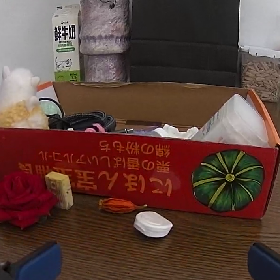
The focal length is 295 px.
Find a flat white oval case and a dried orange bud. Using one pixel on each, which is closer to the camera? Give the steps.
Flat white oval case: at (152, 224), depth ≈ 22.6 cm
Dried orange bud: at (118, 205), depth ≈ 25.4 cm
Depths: 22.6 < 25.4
Closer: flat white oval case
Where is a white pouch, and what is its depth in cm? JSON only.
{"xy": [235, 123], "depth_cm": 24.2}
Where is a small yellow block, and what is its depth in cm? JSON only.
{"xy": [59, 190], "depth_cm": 25.4}
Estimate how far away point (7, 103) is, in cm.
30.7
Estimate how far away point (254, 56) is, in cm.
60.5
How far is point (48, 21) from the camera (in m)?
0.77
